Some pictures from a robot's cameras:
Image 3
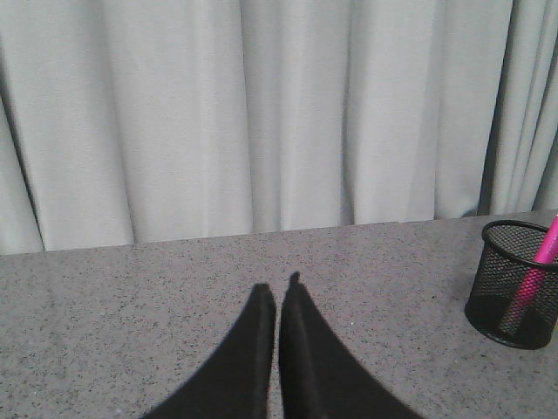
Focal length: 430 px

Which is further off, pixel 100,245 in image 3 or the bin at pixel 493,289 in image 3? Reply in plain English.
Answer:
Comparing the bin at pixel 493,289 in image 3 and pixel 100,245 in image 3, the more distant object is pixel 100,245 in image 3.
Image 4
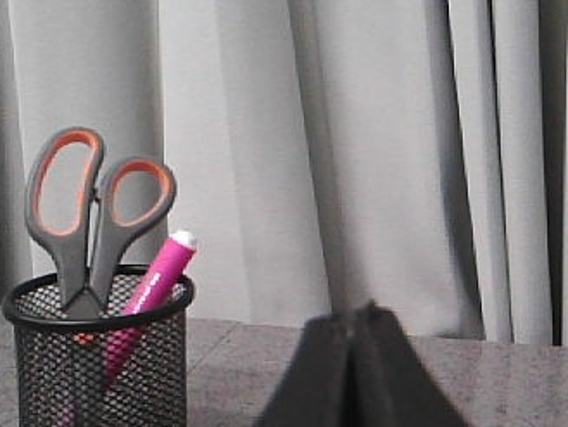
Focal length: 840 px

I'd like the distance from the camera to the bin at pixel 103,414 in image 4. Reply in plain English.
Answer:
The bin at pixel 103,414 in image 4 has a depth from the camera of 412 millimetres.
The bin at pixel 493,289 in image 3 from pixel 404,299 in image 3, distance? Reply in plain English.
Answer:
From the bin at pixel 493,289 in image 3 to pixel 404,299 in image 3 it is 92 millimetres.
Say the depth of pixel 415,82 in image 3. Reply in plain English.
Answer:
The camera sees pixel 415,82 in image 3 at a depth of 547 millimetres.
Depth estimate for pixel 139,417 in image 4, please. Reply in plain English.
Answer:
Seen from the camera, pixel 139,417 in image 4 lies at a depth of 421 millimetres.
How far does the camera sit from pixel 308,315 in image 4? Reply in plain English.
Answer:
Looking through the camera, pixel 308,315 in image 4 is about 664 millimetres away.
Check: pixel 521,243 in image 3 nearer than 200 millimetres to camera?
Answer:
no
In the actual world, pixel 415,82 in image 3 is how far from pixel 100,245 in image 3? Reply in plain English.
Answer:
Straight-line distance, pixel 415,82 in image 3 to pixel 100,245 in image 3: 452 millimetres.
